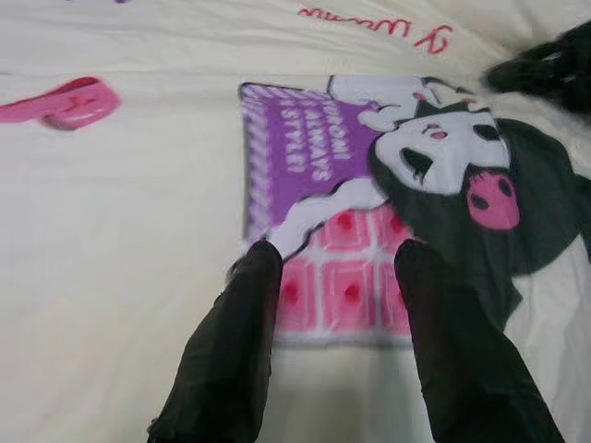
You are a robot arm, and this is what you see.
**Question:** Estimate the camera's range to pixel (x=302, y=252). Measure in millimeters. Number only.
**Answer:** 158

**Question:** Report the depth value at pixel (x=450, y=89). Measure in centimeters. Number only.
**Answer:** 25.7

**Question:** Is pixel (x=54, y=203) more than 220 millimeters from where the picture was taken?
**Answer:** nope

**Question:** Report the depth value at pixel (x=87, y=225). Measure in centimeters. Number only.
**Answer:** 16.3

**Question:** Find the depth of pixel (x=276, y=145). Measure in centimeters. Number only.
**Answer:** 19.0

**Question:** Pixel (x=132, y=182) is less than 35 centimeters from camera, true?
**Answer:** yep

